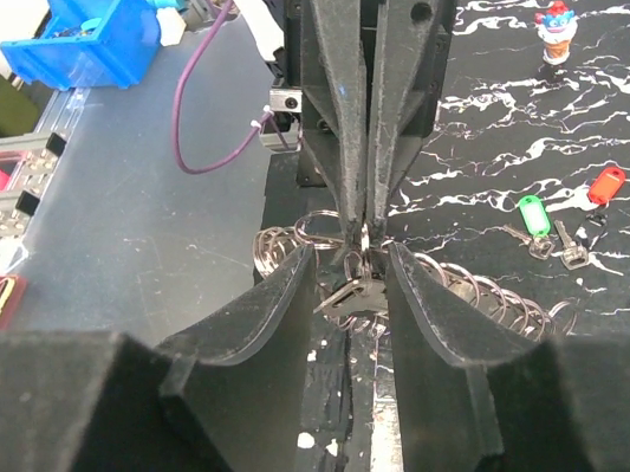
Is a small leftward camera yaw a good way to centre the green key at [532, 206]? no
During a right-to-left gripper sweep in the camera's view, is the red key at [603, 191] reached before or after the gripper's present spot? before
